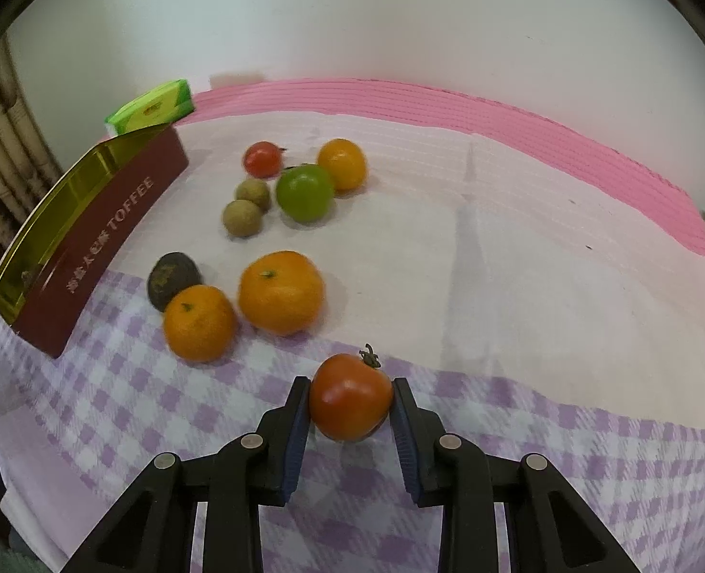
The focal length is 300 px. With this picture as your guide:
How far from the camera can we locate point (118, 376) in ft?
0.421

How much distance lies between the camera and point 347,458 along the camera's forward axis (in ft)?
0.358

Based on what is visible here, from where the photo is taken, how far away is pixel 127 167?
178 millimetres

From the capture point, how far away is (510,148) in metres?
0.249

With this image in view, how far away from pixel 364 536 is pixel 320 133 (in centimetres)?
30.7

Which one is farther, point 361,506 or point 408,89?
point 408,89

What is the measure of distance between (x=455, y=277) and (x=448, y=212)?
0.055m

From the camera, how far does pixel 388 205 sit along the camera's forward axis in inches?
7.64

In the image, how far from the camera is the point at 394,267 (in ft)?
0.539

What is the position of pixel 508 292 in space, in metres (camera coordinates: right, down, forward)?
(0.089, 0.002, 0.152)

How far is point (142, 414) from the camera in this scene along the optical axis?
117 mm

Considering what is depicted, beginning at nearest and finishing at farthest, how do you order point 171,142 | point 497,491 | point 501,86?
point 497,491 → point 171,142 → point 501,86

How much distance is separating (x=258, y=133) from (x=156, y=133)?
0.114 m

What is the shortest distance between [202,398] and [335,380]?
75mm

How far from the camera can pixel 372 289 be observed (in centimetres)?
15.6

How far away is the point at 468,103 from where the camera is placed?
0.315 m

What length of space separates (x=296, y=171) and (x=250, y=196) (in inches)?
1.45

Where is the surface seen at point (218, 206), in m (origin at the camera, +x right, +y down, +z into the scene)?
(-0.103, -0.063, 0.205)

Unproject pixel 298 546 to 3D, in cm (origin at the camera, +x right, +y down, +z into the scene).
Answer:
(-2.3, 10.8, 8.6)

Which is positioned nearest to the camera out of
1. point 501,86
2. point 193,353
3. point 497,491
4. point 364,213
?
point 497,491

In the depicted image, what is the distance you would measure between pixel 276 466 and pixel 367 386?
44mm

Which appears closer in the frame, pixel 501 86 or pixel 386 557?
pixel 386 557

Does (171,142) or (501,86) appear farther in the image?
(501,86)
